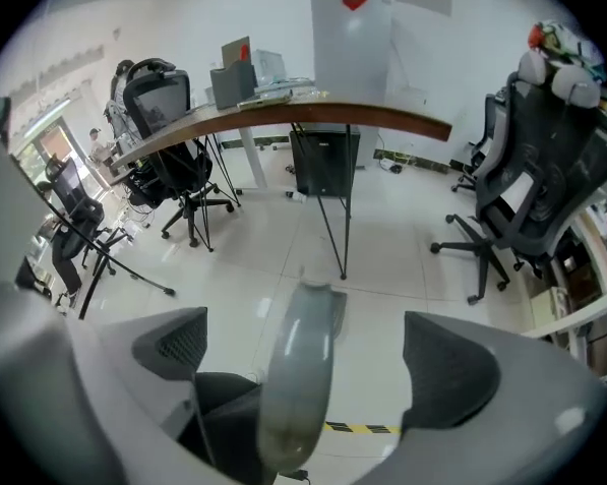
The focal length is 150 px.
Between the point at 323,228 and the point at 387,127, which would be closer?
the point at 387,127

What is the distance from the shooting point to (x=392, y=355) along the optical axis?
0.564m

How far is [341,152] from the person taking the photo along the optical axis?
2.877 ft

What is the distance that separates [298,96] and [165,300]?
1215mm

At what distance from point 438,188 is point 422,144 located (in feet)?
1.672

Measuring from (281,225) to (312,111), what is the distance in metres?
0.890

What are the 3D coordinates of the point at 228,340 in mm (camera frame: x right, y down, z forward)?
(-371, 488, 648)

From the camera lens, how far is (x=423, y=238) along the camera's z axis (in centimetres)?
90.2

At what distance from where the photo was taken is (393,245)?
89.1 cm

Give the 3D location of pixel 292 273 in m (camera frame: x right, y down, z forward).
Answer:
(-0.062, 0.170, 0.842)

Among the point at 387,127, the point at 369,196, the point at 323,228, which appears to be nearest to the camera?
the point at 387,127

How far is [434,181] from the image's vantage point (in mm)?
1271

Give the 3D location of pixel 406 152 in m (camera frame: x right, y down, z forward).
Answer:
(1.131, -0.983, 1.344)

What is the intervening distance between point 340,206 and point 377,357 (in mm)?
952

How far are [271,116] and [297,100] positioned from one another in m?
0.047

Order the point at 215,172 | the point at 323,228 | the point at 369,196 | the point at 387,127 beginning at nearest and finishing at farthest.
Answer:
the point at 387,127 → the point at 323,228 → the point at 369,196 → the point at 215,172

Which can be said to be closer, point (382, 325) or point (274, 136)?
point (382, 325)

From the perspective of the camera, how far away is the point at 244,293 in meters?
0.784

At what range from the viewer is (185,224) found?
1115 mm

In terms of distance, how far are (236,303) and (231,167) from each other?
153.9 cm

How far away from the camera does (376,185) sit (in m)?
1.236

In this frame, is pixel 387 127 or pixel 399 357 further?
pixel 399 357

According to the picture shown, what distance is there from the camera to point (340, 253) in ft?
2.916
